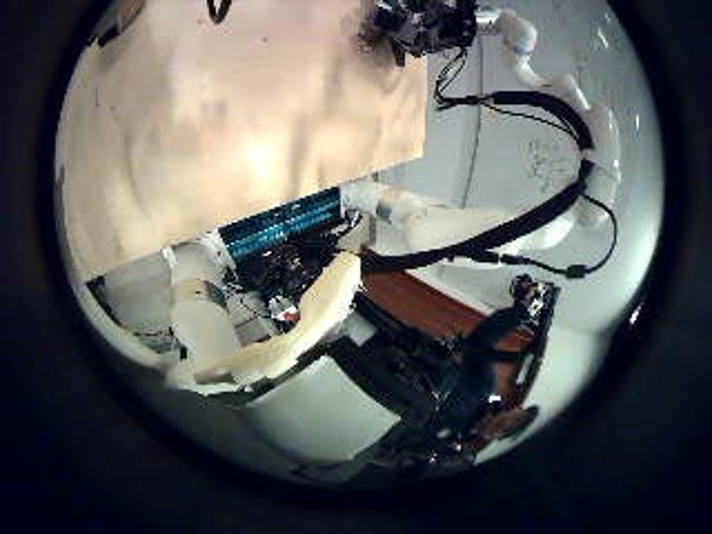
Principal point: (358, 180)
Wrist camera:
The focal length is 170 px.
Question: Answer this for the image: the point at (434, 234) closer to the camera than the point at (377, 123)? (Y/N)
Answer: Y

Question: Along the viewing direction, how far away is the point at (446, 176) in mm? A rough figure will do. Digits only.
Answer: 1161

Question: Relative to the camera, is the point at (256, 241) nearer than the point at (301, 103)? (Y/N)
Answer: N

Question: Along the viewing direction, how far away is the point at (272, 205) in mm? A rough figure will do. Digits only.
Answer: 305

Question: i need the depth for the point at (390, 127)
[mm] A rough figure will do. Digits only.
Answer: 504

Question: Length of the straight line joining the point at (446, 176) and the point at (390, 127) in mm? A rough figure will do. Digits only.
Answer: 867

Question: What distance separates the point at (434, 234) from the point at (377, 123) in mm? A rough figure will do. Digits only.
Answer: 324

